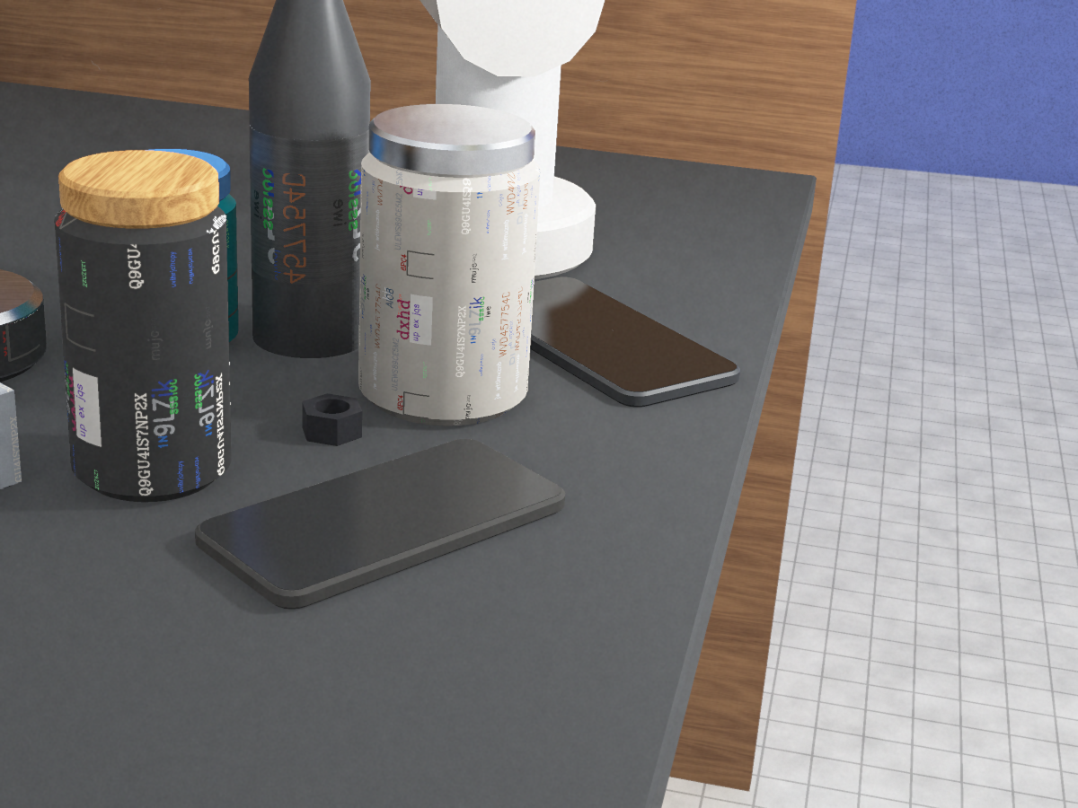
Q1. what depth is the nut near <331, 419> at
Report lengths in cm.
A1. Approx. 74.4 cm

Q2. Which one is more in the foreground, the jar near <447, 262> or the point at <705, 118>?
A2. The jar near <447, 262>

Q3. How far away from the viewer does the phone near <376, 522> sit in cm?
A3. Approx. 66.9 cm

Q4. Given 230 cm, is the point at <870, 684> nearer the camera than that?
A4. Yes

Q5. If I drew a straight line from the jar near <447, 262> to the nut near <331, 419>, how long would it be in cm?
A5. Approx. 8.9 cm

